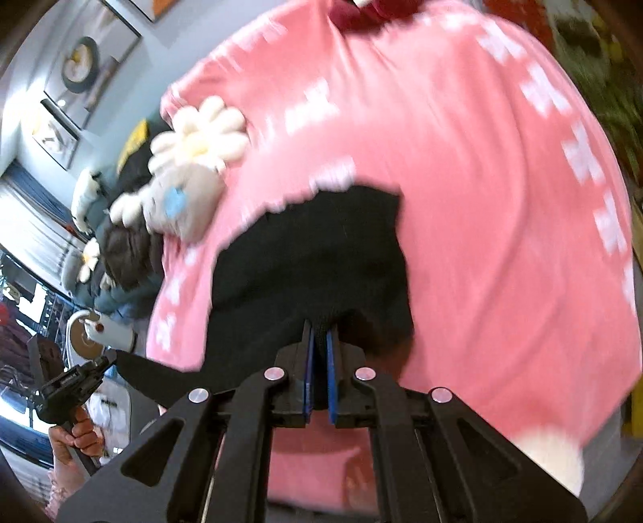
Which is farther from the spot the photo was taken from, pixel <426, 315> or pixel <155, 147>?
Pixel <155, 147>.
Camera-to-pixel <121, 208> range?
Around 939 mm.
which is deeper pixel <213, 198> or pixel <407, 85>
Pixel <213, 198>.
